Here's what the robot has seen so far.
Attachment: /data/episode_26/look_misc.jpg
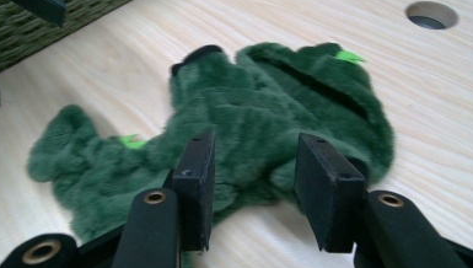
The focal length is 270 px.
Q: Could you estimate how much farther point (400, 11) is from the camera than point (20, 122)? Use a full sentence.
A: With point (20, 122) set to zero depth, point (400, 11) sits at 4.7cm.
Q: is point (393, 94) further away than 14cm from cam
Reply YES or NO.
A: YES
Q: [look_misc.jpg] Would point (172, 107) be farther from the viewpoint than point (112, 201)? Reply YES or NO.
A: YES
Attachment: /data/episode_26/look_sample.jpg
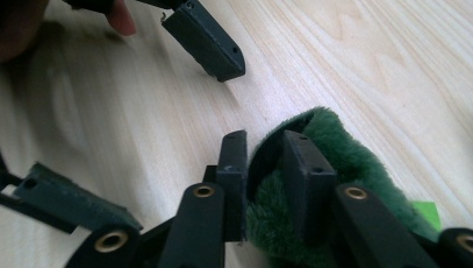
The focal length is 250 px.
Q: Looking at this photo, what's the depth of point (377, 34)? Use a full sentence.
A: The camera is separated from point (377, 34) by 15.2cm.
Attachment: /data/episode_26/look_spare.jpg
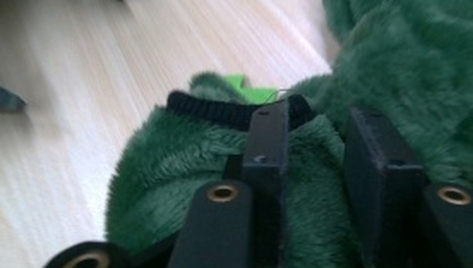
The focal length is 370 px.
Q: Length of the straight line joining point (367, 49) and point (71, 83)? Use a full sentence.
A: Taking depth into account, point (367, 49) and point (71, 83) are 15.1cm apart.
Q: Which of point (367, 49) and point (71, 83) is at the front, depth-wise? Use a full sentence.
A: Between point (367, 49) and point (71, 83), the one more in the foreground is point (367, 49).
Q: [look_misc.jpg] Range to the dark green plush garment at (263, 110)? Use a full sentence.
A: From where the picture was taken, the dark green plush garment at (263, 110) is about 17.8cm away.
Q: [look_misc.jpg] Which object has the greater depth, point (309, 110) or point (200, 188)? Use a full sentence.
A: Of the pair point (309, 110) and point (200, 188), the one farther out is point (309, 110).
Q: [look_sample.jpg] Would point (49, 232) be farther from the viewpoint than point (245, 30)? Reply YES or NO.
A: NO
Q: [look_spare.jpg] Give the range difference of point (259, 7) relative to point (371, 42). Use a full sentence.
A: Point (259, 7) is farther from the camera than point (371, 42) by 8.1cm.
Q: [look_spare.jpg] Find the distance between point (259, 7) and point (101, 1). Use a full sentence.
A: In the real scene, point (259, 7) and point (101, 1) are separated by 9.6cm, point to point.
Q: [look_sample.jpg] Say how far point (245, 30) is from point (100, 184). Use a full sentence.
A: A string stretched from point (245, 30) to point (100, 184) would measure 11.7cm.
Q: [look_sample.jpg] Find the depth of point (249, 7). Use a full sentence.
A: In camera coordinates, point (249, 7) has a depth of 16.3cm.
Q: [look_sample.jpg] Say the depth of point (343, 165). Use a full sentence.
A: Measured from the camera, point (343, 165) is 8.1cm away.
